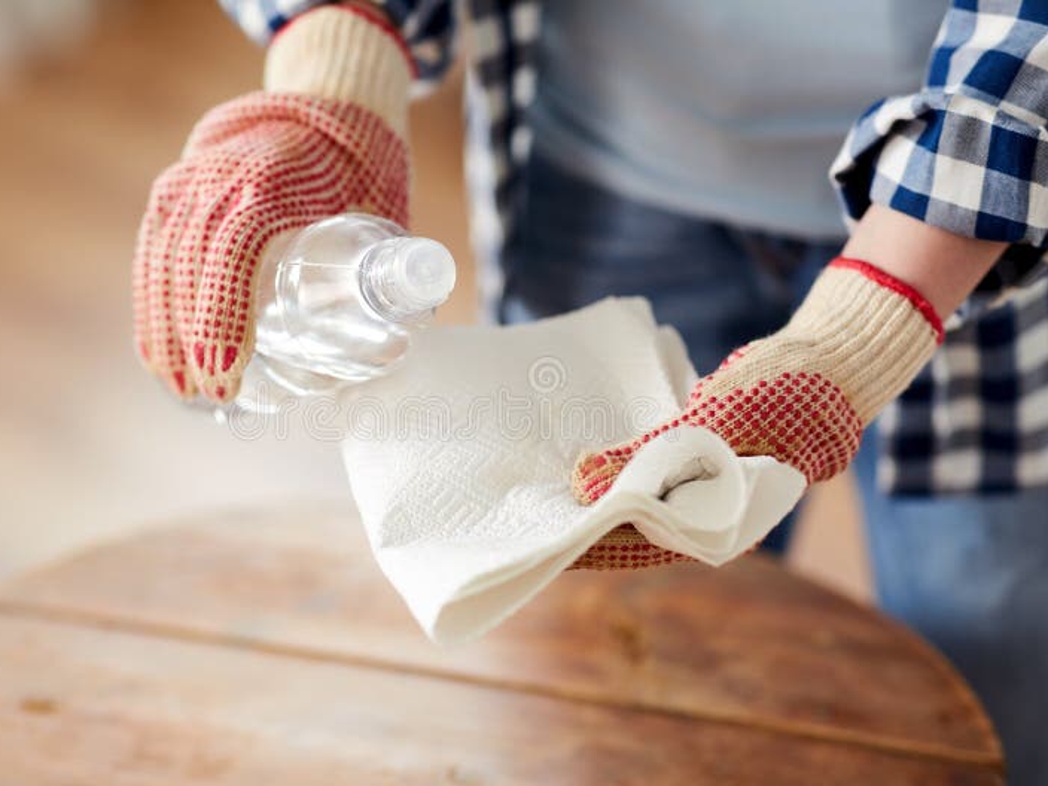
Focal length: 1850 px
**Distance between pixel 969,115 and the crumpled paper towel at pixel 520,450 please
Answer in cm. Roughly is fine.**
Roughly 26 cm.

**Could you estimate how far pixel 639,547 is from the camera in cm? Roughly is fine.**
Roughly 82 cm.

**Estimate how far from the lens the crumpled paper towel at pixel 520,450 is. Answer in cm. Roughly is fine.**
Looks like 87 cm.

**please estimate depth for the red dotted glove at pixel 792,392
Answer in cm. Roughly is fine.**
The camera is 83 cm from the red dotted glove at pixel 792,392.

